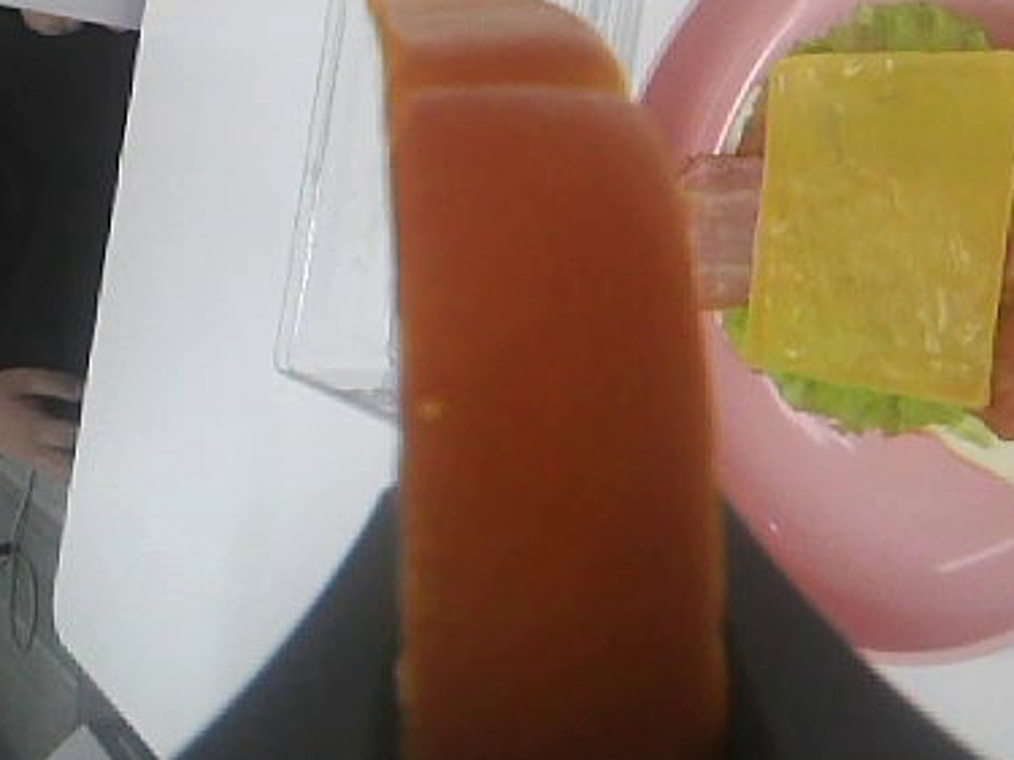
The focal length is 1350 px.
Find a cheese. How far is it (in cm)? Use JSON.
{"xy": [893, 147], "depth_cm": 34.7}
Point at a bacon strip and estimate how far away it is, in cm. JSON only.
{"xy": [720, 182], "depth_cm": 40.2}
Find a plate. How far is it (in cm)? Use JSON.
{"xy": [918, 553], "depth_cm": 36.5}
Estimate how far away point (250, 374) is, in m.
0.708
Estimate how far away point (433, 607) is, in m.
0.076
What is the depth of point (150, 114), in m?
0.858
